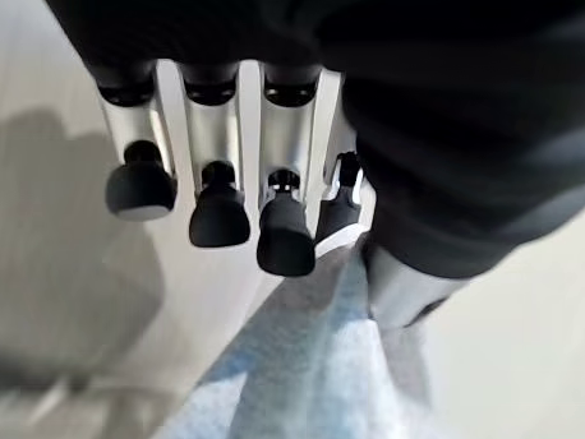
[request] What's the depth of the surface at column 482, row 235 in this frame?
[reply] ~77 mm.
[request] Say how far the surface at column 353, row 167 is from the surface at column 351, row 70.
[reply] ~94 mm.
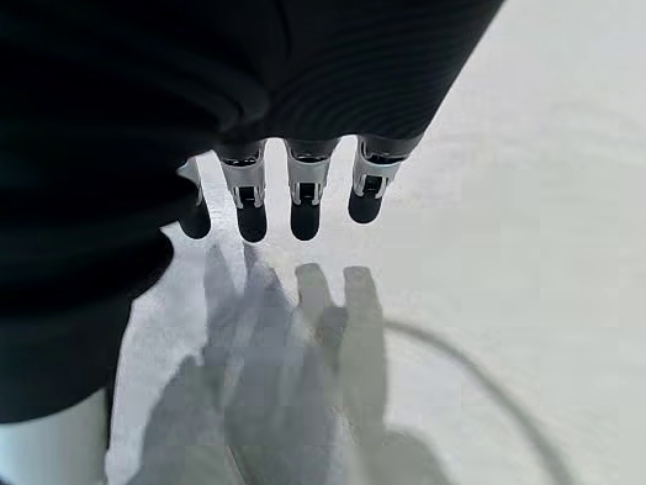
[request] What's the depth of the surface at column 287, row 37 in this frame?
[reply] ~61 mm.
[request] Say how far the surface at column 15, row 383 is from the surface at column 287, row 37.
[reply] ~70 mm.
